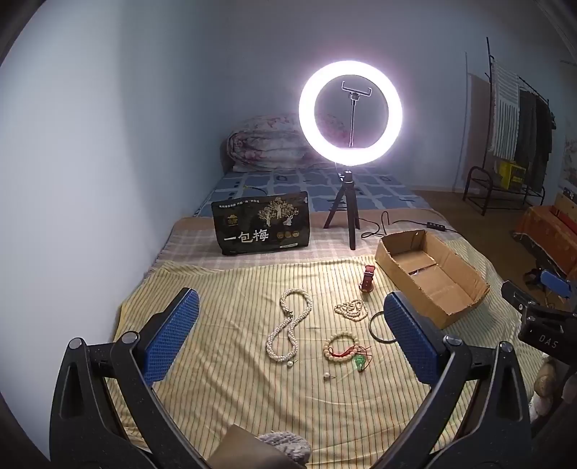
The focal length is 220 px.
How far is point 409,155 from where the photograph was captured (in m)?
1.737

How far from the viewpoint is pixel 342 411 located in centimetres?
22.7

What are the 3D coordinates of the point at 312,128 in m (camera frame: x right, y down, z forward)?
(0.050, -0.220, 0.459)

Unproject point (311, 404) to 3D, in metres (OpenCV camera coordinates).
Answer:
(0.031, 0.252, 0.242)

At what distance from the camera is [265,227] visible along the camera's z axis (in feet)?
1.794

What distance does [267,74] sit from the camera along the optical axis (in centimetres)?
133.2

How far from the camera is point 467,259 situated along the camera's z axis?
1.554 ft

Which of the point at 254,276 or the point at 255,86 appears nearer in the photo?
the point at 254,276

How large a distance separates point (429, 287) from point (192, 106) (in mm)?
1018

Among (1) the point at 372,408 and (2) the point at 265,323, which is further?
(2) the point at 265,323

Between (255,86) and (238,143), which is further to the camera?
(255,86)

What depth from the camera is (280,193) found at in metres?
0.957

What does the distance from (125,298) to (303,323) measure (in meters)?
0.399

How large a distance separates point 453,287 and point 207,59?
1.354 m

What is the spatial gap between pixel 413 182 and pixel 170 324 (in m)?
2.231

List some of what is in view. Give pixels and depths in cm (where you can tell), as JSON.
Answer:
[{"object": "beaded bracelet", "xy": [343, 349]}, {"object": "long pearl necklace", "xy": [289, 327]}, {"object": "striped bedspread", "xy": [224, 404], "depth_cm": 23.7}]

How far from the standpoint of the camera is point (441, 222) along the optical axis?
66.4 centimetres

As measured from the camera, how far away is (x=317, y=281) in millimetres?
468
